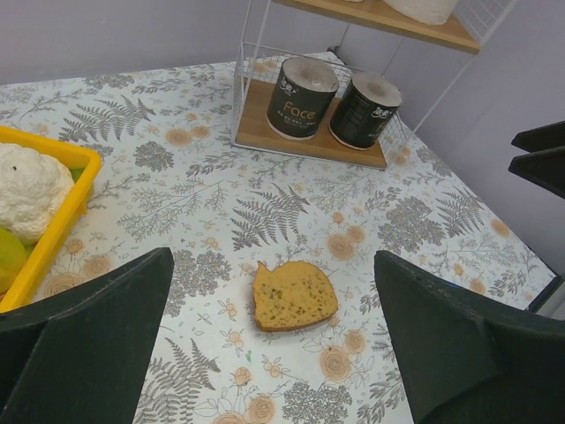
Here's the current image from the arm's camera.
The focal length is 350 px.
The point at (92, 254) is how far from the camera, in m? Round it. Maybe 0.41 m.
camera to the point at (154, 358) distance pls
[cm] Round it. 37 cm.
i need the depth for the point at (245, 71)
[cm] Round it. The depth is 72 cm.
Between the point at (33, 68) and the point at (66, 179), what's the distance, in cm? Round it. I'd say 29 cm.
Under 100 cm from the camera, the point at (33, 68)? Yes.
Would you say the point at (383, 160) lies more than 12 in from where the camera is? Yes.
